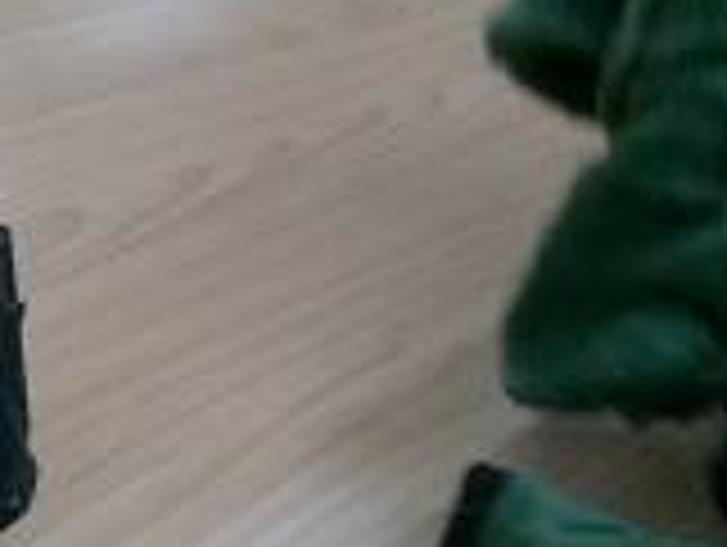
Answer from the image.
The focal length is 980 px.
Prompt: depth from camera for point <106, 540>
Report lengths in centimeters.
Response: ~20.9 cm

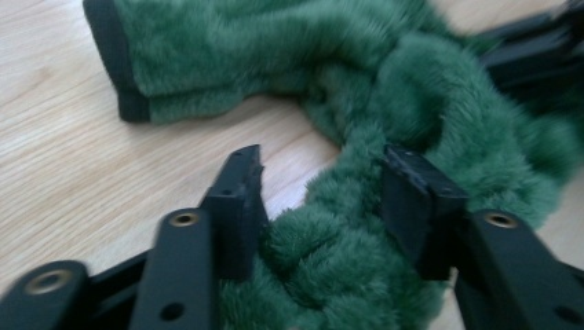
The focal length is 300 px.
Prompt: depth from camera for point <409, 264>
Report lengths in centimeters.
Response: ~8.5 cm

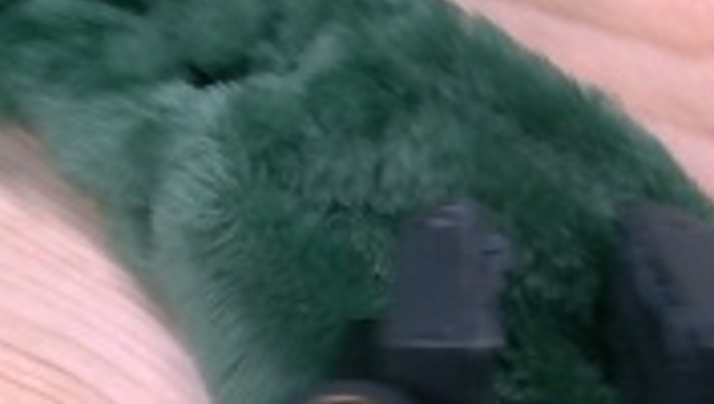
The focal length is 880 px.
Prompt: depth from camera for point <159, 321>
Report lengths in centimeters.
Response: ~13.0 cm

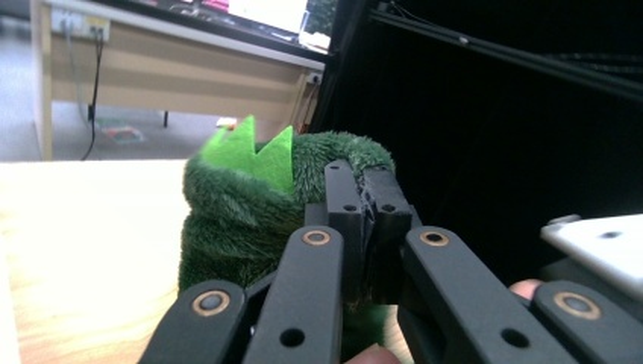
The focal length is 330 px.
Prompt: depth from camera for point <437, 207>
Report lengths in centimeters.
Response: ~126.5 cm

